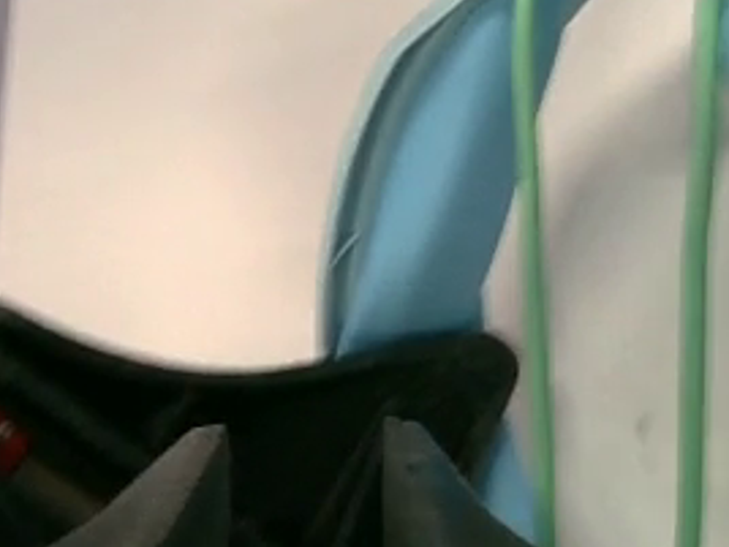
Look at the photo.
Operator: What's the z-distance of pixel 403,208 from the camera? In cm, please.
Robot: About 22 cm from the camera.
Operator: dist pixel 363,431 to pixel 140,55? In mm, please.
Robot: That's roughly 294 mm.
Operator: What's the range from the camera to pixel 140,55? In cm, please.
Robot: Pixel 140,55 sits about 46 cm away.
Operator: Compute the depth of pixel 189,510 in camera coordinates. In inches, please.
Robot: Close to 4 in.
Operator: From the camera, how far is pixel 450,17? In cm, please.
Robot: Around 20 cm.
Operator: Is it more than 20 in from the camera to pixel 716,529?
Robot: No
